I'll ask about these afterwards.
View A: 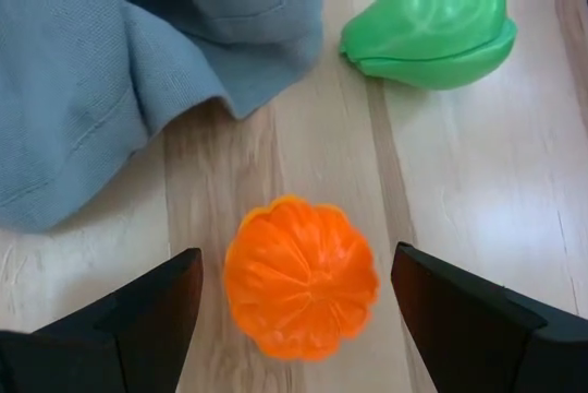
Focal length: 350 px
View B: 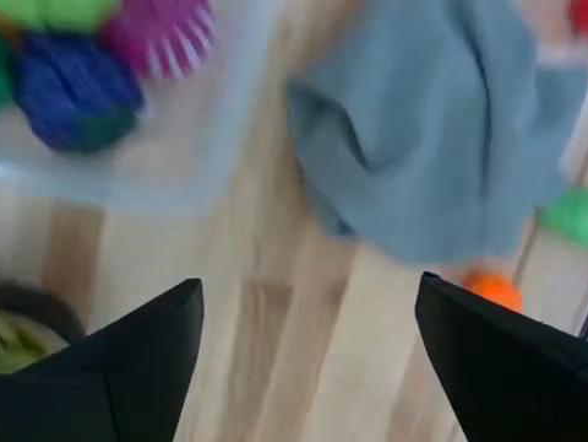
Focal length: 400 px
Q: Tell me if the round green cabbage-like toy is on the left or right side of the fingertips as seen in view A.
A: Right.
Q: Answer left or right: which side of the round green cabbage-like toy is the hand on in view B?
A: Right.
